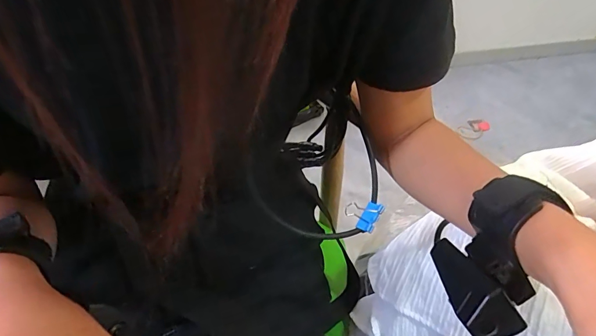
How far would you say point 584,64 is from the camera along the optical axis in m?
1.56

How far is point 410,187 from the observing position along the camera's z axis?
1.038 feet

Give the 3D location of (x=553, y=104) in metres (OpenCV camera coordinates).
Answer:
(1.015, -0.252, 1.499)

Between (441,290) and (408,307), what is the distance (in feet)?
0.13

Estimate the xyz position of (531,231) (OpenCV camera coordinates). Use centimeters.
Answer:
(12.2, 3.3, 19.7)

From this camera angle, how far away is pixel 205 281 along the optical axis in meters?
0.34

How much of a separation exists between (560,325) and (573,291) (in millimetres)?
186

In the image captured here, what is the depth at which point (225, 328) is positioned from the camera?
330mm

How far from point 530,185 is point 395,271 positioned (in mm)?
225

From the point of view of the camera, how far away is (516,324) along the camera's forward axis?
211 millimetres

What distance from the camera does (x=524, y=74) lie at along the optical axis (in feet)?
5.48

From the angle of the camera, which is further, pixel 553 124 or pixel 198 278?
pixel 553 124

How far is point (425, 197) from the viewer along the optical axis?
0.30 meters

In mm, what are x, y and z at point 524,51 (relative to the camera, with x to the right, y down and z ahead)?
(1072, -552, 1789)

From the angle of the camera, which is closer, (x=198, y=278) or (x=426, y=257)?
(x=198, y=278)

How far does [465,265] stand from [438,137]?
109mm

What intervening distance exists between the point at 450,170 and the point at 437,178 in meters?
0.01

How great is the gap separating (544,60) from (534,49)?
0.14 meters

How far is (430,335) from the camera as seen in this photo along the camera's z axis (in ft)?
1.22

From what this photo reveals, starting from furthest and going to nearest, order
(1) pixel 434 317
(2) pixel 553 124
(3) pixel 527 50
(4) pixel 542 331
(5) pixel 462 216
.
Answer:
(3) pixel 527 50, (2) pixel 553 124, (1) pixel 434 317, (4) pixel 542 331, (5) pixel 462 216

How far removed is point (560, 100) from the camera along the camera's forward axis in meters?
1.50

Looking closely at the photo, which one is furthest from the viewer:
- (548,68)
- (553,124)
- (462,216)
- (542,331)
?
(548,68)
